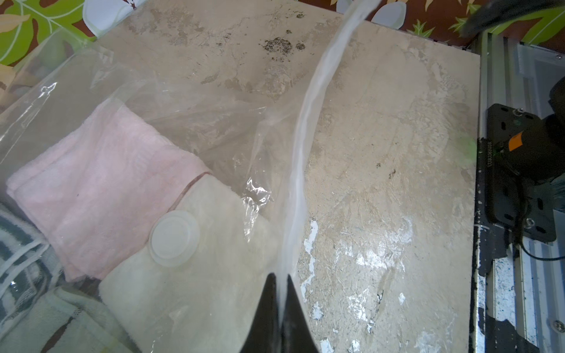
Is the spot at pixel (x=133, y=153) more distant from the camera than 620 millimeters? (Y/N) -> N
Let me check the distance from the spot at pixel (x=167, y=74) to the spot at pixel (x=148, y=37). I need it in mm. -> 120
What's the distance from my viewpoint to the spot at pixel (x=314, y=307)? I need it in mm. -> 216
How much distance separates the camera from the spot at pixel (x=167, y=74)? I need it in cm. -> 35.6
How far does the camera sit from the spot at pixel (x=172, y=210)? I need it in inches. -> 8.6
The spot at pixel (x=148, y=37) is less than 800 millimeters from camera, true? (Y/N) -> Y
